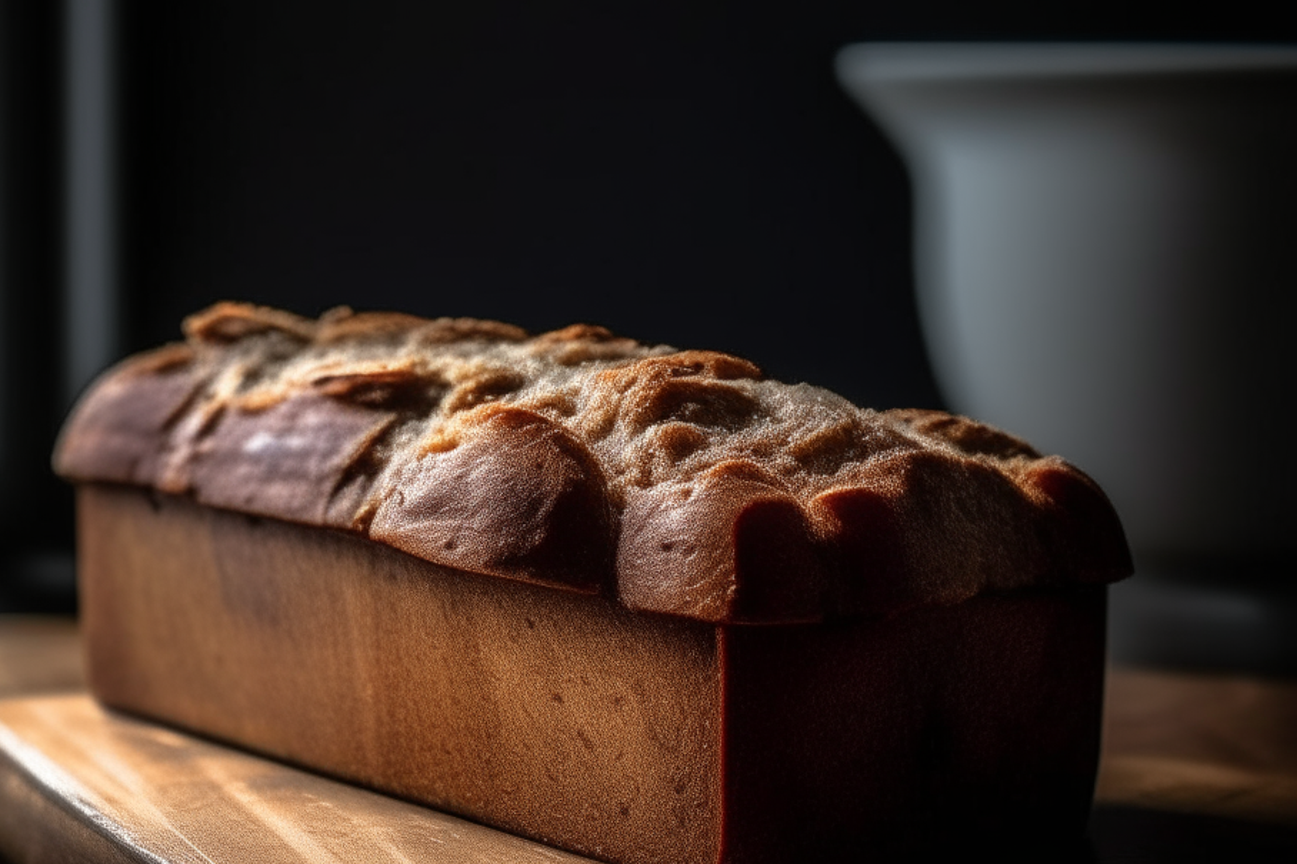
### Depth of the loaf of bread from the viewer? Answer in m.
Roughly 0.575m

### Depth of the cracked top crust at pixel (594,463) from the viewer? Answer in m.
Roughly 0.591m

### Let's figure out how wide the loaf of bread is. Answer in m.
Roughly 0.104m

